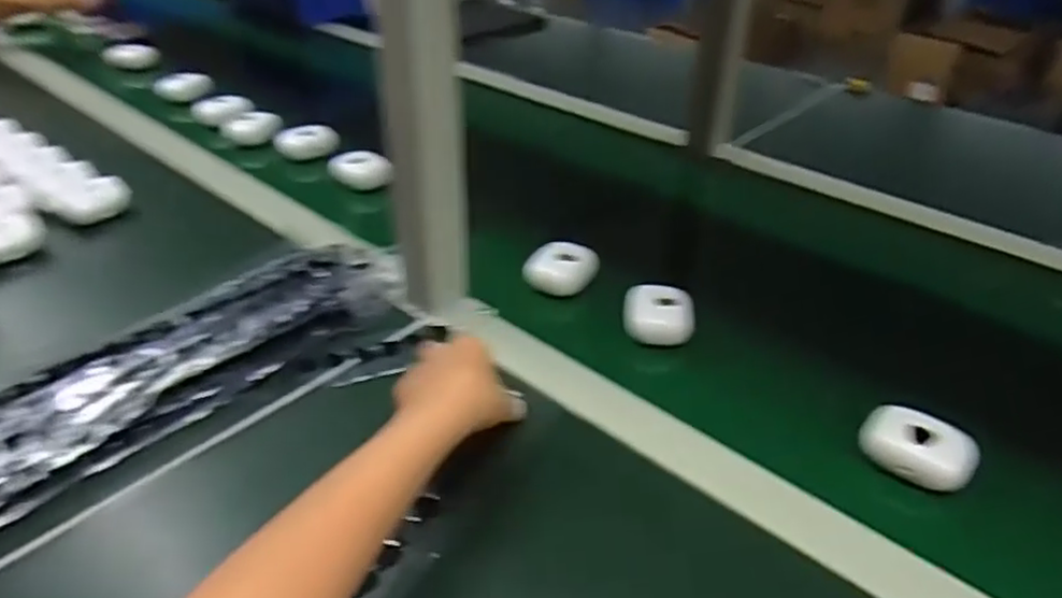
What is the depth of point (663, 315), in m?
0.56
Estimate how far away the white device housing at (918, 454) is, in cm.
46.3
